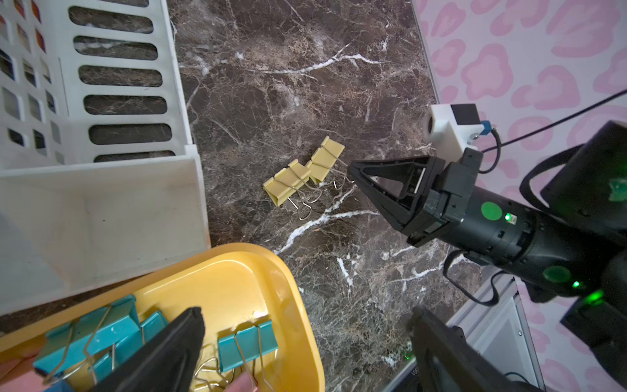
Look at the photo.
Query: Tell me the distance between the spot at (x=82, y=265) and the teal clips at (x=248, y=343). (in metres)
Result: 0.142 metres
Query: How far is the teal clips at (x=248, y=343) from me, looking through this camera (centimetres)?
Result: 20.4 centimetres
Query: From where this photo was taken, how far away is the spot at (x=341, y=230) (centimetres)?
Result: 27.9 centimetres
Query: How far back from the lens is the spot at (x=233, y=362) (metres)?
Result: 0.191 metres
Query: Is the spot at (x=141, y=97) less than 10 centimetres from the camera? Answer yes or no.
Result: no
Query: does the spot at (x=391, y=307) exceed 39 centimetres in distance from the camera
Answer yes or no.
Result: no
